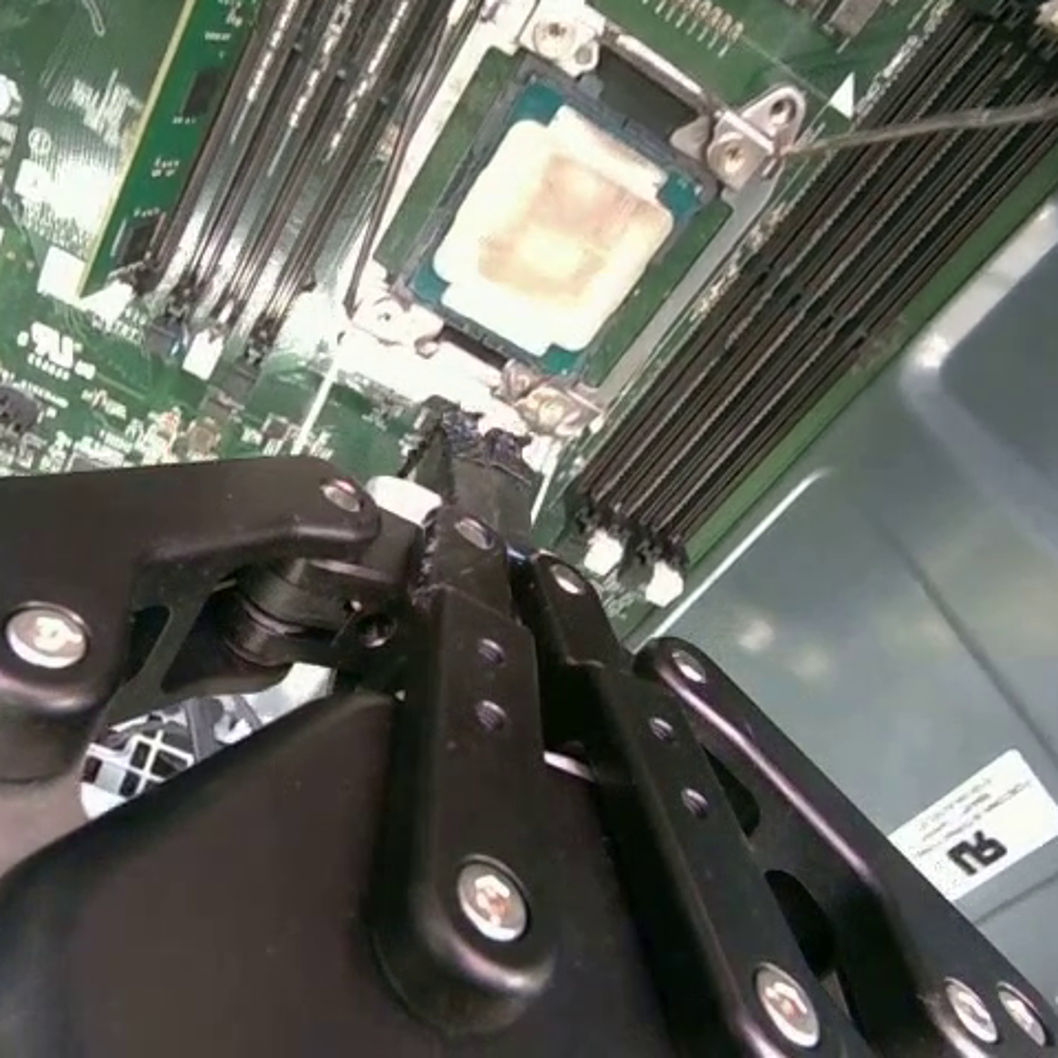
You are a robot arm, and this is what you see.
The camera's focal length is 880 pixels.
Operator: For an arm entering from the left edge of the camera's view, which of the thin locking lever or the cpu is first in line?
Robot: The cpu.
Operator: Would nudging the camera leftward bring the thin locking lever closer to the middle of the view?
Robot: No.
